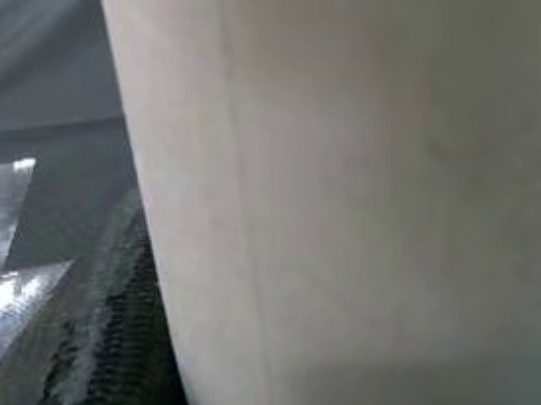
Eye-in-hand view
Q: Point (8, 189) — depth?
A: 10.2 inches
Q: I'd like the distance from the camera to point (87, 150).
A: 10.6 inches
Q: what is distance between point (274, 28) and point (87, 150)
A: 8.9 inches
